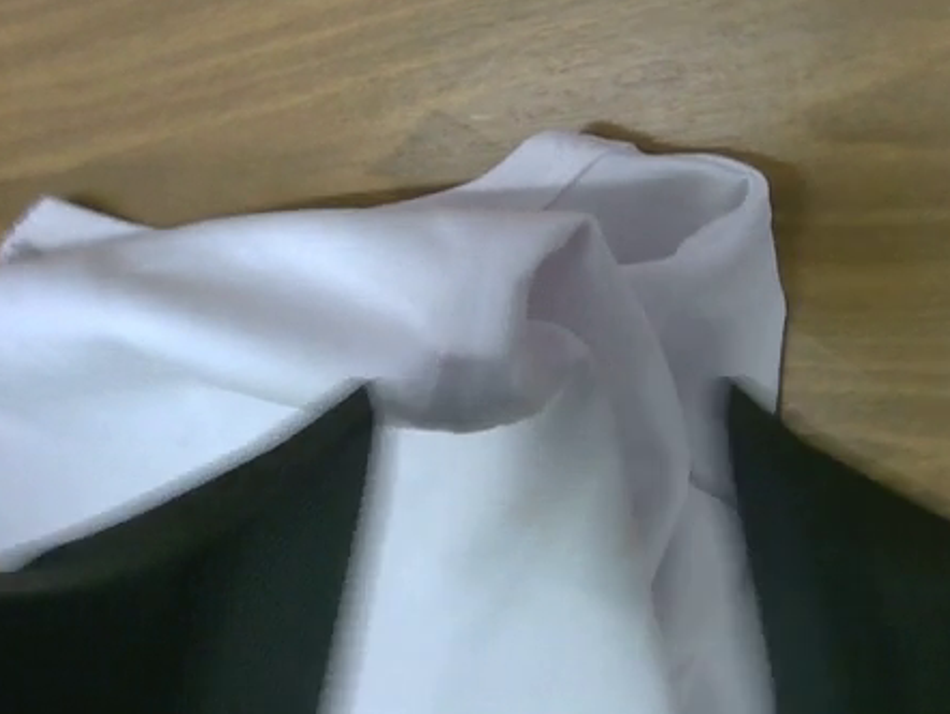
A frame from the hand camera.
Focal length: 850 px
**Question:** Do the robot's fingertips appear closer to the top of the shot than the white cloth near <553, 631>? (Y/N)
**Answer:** Y

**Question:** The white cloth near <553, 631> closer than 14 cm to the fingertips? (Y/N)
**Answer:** Y

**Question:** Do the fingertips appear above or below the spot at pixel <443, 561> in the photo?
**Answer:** above

